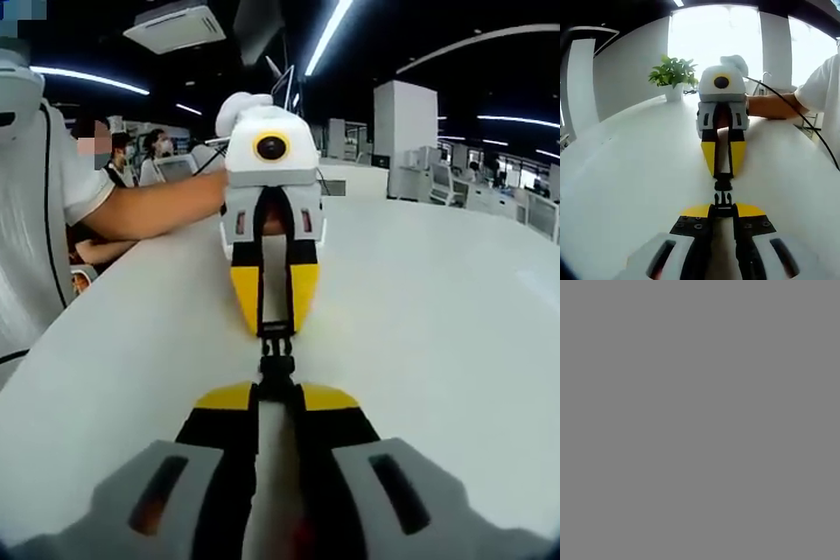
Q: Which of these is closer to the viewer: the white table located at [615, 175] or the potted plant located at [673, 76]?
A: The white table.
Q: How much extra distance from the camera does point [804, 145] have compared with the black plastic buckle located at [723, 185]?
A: About 5.8 cm.
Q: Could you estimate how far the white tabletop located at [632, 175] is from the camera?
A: About 19.0 cm.
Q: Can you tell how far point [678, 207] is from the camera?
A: About 13.1 cm.
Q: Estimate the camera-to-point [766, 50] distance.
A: About 146.8 cm.
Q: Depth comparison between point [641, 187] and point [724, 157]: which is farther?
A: Point [724, 157].
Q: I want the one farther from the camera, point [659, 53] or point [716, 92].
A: Point [659, 53].
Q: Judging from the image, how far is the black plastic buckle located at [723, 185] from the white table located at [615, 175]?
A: About 20.3 cm.
